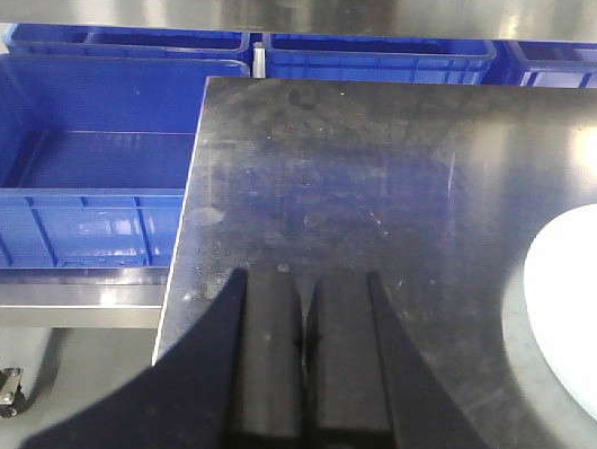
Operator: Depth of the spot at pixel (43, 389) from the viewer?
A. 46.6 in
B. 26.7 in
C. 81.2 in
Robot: A
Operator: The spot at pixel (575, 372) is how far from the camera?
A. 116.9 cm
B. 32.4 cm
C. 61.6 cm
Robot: B
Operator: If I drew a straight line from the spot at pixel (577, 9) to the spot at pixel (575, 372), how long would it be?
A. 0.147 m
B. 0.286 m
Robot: B
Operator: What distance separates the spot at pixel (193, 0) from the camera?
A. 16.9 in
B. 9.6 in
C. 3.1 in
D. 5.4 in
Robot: A
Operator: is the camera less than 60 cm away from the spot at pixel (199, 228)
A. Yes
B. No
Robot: A
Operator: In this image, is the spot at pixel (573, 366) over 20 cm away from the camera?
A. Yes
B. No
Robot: A
